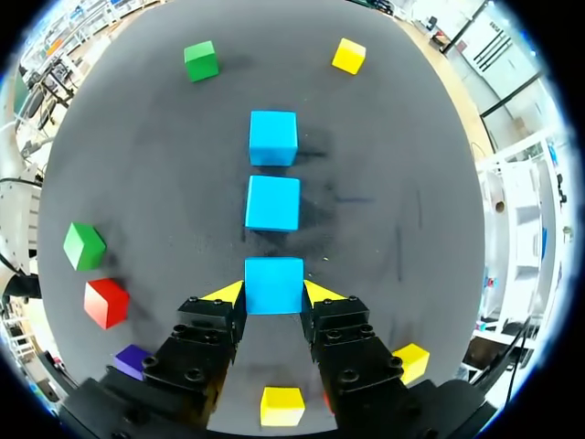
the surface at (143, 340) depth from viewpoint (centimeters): 11.1
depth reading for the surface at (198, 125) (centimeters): 14.3
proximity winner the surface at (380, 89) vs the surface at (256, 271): surface at (256, 271)
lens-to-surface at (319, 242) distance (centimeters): 13.9
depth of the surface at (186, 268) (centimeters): 12.6
